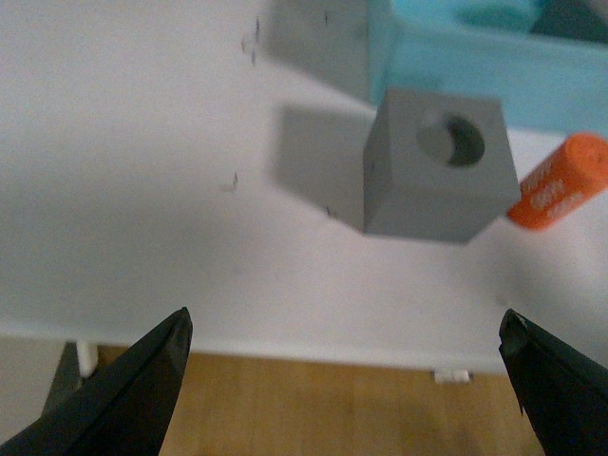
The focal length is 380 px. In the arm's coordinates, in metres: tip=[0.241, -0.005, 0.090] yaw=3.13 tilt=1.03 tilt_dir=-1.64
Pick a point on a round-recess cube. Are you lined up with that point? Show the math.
Round-recess cube: pixel (439, 166)
Where the gripper would land if it went straight down: (284, 392)
Offset right in the picture ~ 0.094 m
Offset up in the picture ~ 0.137 m
Picture right, in the arm's axes = (cos(yaw), sin(yaw)) = (cos(3.13), sin(3.13)) = (-1.000, 0.012)
Picture up, in the arm's axes = (-sin(yaw), cos(yaw)) = (-0.012, -1.000)
Move = offset right * picture right + offset up * picture up = 0.094 * (-1.000, 0.012) + 0.137 * (-0.012, -1.000) = (-0.096, -0.136) m
Target = tip + move = (0.241, -0.005) + (-0.096, -0.136) = (0.145, -0.141) m
Distance to move = sqrt((-0.096)**2 + (-0.136)**2) = 0.166 m
Lined up (within 0.02 m)? 0.166 >= 0.02, so no
